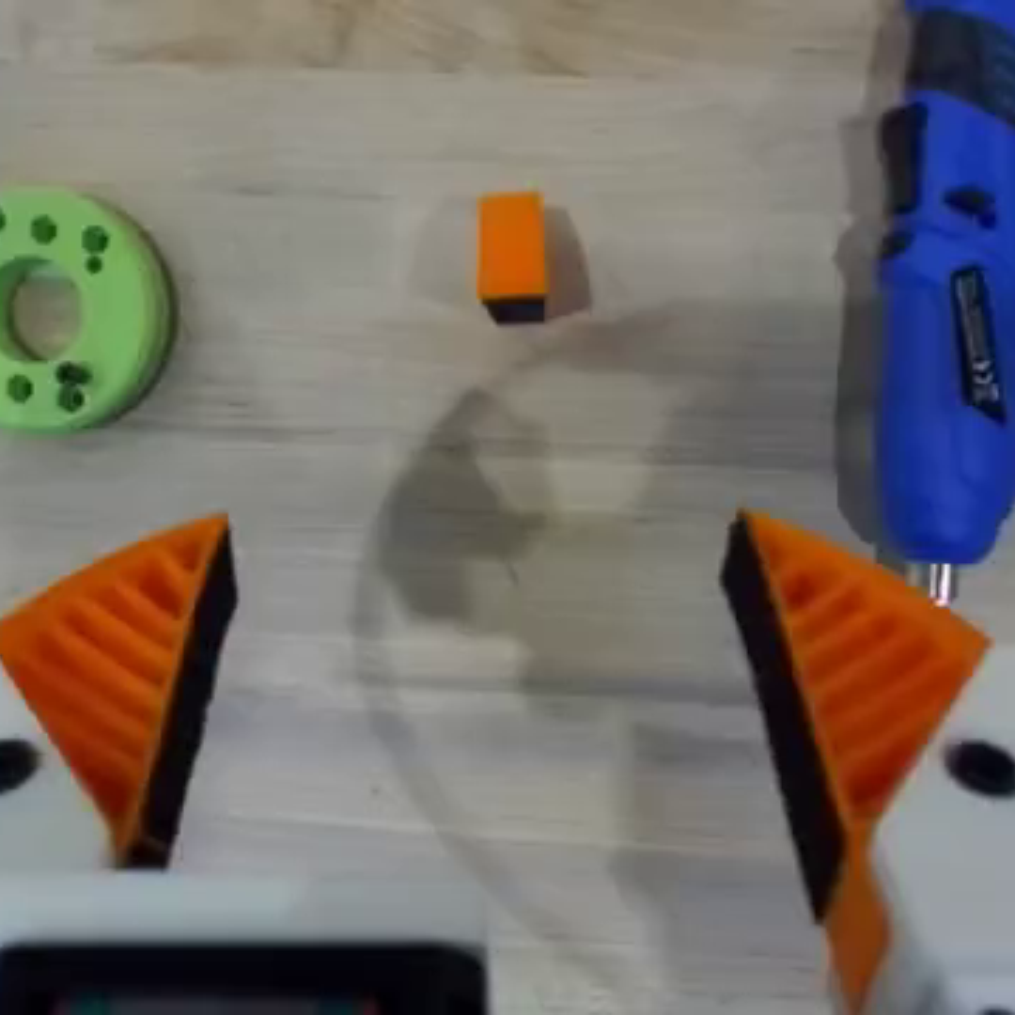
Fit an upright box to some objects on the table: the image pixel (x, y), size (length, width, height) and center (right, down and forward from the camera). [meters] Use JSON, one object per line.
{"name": "orange block", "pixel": [511, 252], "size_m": [0.041, 0.021, 0.089], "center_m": [0.003, -0.080, 0.331]}

